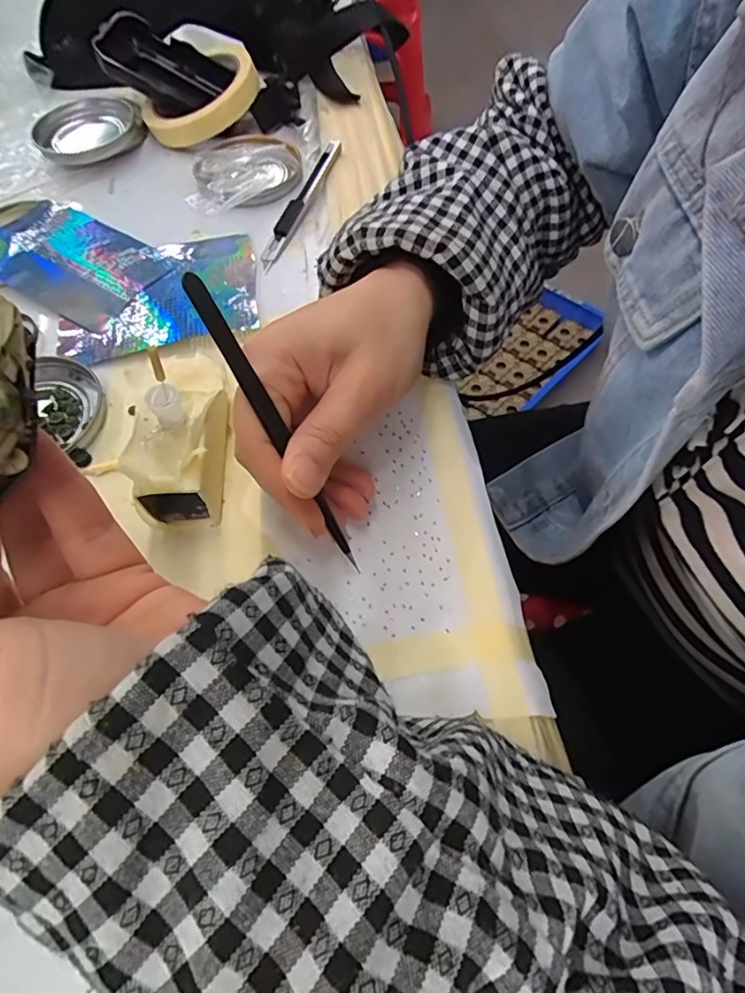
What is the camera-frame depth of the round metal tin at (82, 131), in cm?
42.4
